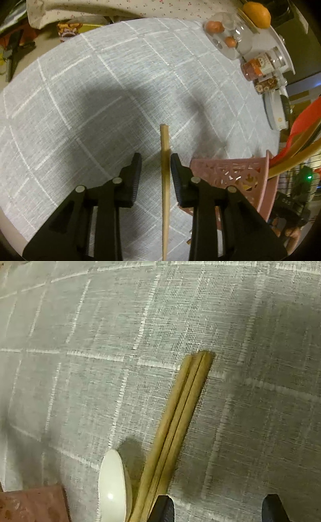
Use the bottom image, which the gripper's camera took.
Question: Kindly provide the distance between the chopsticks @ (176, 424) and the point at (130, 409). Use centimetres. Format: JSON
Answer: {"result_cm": 3.5}

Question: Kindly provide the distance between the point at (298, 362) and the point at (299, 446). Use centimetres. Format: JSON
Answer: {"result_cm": 4.2}

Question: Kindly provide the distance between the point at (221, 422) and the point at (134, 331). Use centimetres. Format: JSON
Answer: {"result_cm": 8.4}

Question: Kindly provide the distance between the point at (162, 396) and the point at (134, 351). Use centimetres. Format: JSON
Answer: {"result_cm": 3.8}

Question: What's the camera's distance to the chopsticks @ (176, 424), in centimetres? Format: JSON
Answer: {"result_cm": 14.8}

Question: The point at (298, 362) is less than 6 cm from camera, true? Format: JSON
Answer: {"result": false}

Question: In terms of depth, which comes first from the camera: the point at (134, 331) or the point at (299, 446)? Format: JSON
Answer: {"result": "point at (299, 446)"}

